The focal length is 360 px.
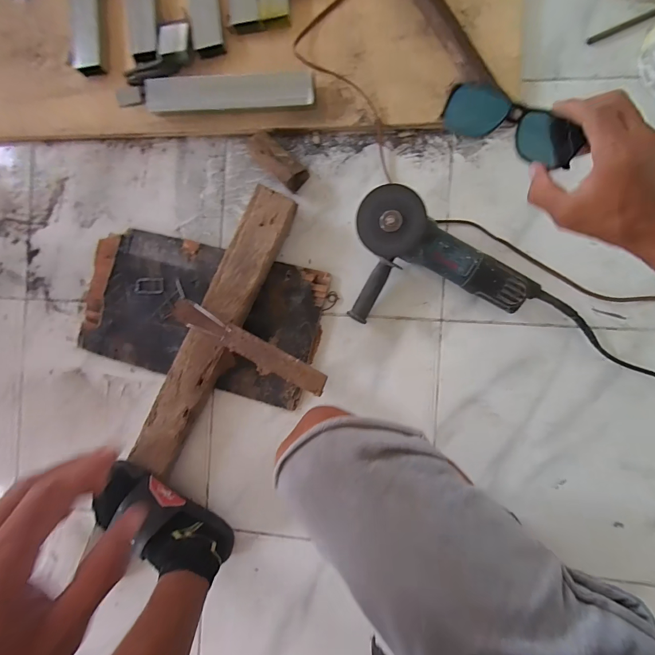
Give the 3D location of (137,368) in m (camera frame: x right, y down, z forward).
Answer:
(-0.364, 0.079, 0.682)

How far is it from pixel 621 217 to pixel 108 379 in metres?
0.789

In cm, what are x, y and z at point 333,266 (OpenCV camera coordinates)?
(1.0, -10.7, 63.8)

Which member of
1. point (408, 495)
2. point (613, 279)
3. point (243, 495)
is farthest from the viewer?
point (243, 495)

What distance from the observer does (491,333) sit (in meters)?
0.598

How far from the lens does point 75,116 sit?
26.83 inches

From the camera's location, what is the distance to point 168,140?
26.44 inches

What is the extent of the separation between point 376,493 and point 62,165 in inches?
32.18

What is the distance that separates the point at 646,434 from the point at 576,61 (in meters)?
0.611

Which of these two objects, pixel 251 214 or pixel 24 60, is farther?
pixel 24 60

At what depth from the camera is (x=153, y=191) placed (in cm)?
67.7

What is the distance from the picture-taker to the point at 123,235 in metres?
0.665

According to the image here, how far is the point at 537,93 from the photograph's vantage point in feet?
1.882

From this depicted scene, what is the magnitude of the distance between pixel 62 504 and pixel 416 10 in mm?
797

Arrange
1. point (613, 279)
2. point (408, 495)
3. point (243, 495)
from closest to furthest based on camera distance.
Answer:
point (408, 495) → point (613, 279) → point (243, 495)

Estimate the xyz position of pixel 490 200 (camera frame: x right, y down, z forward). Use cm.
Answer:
(27.5, -21.3, 60.8)

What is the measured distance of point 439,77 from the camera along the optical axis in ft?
1.931

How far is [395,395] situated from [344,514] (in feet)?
1.026

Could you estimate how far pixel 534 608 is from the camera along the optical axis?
302 mm

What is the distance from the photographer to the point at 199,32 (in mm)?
627

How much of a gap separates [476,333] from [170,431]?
551 millimetres

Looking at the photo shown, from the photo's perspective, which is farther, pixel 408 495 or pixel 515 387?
pixel 515 387

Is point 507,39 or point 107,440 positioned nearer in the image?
point 507,39
